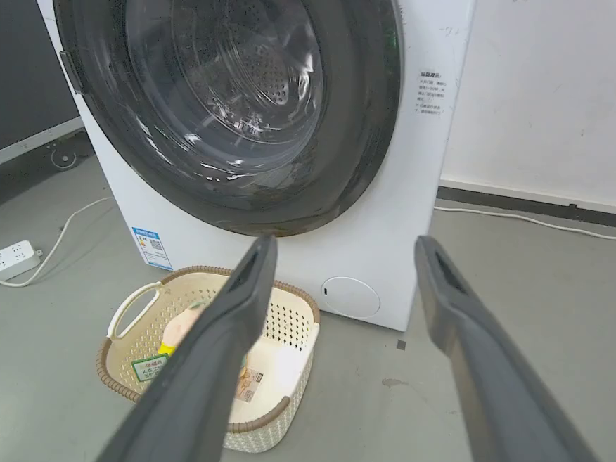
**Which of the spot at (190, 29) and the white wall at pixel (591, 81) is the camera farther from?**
The white wall at pixel (591, 81).

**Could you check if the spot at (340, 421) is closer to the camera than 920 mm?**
Yes.

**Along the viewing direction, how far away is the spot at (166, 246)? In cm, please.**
Approximately 76.1 cm.

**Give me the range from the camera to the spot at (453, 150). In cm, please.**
Approximately 93.8 cm.

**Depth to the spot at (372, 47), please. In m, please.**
Approximately 0.341 m.

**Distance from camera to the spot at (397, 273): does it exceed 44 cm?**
Yes.

